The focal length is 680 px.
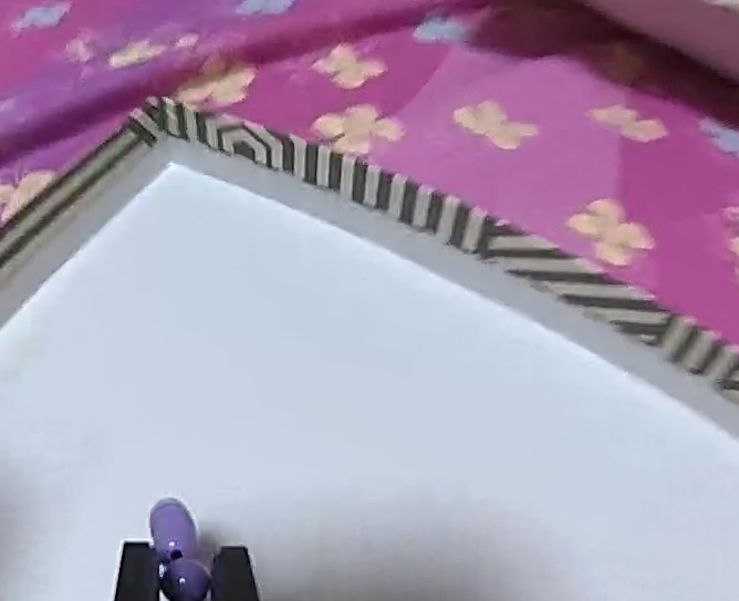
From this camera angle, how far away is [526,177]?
0.322 m

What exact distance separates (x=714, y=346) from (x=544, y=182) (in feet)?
0.425

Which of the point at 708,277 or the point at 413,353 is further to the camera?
the point at 708,277

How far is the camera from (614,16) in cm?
39.2

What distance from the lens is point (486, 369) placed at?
242 mm

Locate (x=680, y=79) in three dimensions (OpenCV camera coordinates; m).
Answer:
(0.224, -0.154, 0.420)

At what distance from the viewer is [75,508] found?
18.8 cm

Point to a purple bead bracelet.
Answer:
(179, 576)

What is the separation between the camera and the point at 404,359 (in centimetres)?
24.0

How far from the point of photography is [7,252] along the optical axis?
22.4cm

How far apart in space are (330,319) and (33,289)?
116 millimetres

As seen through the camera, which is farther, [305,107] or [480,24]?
[480,24]

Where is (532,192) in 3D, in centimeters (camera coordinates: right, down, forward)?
(8.0, -5.2, 31.6)

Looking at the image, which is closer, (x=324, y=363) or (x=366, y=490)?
(x=366, y=490)

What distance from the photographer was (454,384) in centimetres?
23.6

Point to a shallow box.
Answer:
(590, 265)

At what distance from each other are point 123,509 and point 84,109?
0.208 metres

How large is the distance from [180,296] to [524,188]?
0.170 meters

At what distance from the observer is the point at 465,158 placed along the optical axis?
1.064ft
